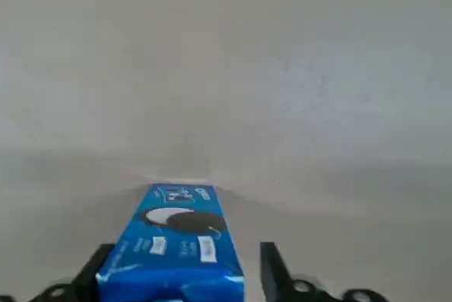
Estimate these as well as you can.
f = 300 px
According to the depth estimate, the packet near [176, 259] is 14 cm from the camera.
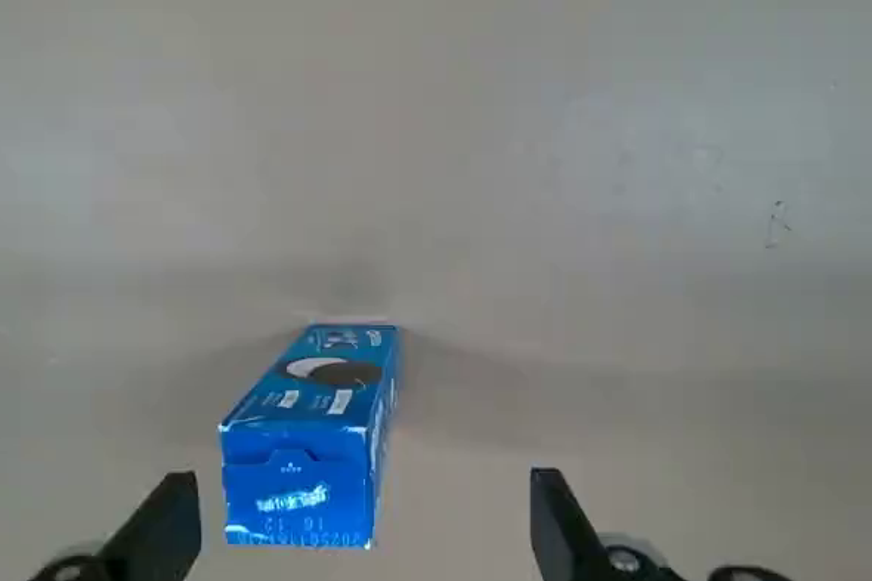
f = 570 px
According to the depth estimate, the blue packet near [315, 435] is 23 cm from the camera.
